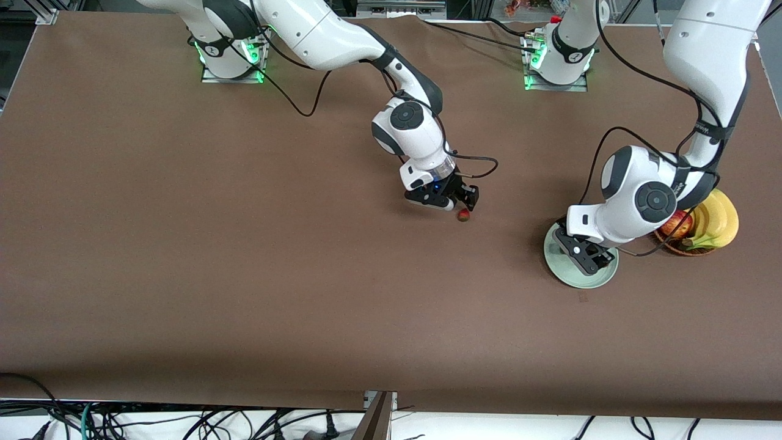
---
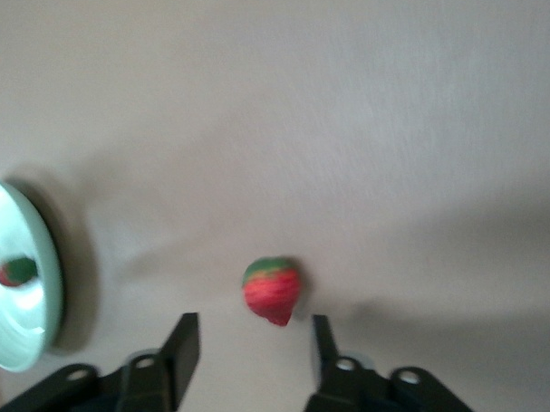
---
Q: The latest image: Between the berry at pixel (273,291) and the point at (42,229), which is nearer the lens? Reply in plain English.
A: Should be the berry at pixel (273,291).
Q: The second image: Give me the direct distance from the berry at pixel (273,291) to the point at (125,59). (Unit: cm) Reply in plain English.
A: About 20.2 cm.
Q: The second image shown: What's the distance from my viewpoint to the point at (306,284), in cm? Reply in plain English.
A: Close to 20.4 cm.
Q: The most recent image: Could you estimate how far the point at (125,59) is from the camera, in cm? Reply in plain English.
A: Estimated at 25.9 cm.
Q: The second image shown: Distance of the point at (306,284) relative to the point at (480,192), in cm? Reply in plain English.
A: Straight line: 10.3 cm.
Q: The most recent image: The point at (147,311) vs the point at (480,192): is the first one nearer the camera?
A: no
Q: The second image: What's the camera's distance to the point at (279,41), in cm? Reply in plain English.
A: Around 19.5 cm.
